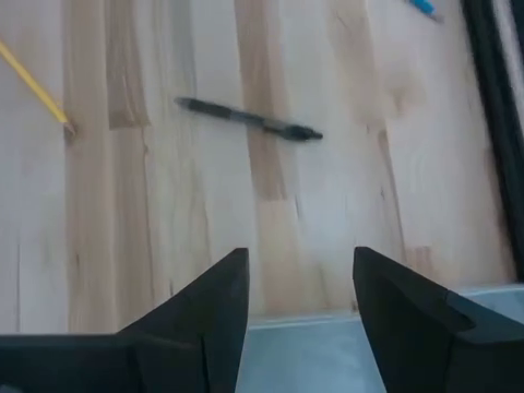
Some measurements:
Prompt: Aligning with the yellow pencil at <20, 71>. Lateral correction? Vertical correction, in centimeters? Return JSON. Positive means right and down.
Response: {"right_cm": -25.4, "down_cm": -5.1}

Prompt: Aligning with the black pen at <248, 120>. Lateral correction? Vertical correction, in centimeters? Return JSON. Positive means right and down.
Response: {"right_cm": -2.9, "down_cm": -0.6}

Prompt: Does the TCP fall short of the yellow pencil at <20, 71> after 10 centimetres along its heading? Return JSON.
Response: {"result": true}

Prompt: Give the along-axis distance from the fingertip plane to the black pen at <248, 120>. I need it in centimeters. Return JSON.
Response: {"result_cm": 24.5}

